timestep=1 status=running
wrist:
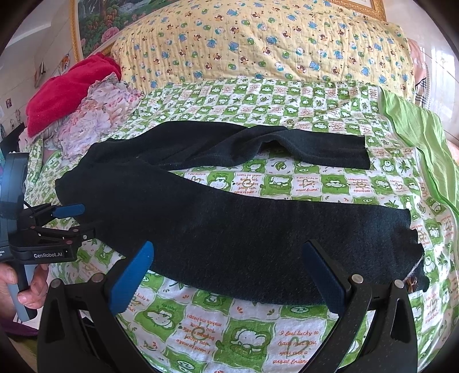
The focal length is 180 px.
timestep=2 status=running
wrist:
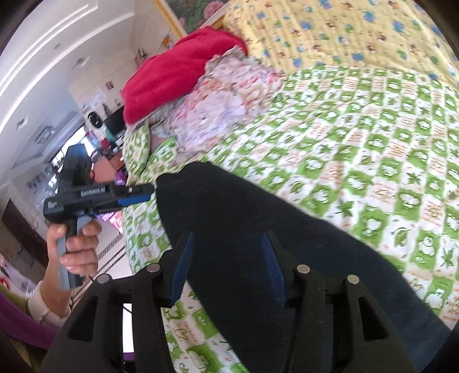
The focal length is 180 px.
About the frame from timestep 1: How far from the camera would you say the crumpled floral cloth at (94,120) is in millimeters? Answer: 485
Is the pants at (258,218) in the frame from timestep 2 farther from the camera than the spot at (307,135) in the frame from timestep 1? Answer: no
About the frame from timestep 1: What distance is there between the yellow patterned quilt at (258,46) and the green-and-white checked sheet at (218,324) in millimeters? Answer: 654
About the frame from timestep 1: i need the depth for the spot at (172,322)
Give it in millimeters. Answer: 123
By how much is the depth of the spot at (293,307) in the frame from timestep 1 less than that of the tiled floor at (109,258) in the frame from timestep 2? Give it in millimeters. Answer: 1647
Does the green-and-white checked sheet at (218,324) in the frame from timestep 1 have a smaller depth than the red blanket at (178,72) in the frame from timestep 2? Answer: yes
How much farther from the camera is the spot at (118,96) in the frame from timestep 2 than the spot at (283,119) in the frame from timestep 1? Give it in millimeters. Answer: 1726
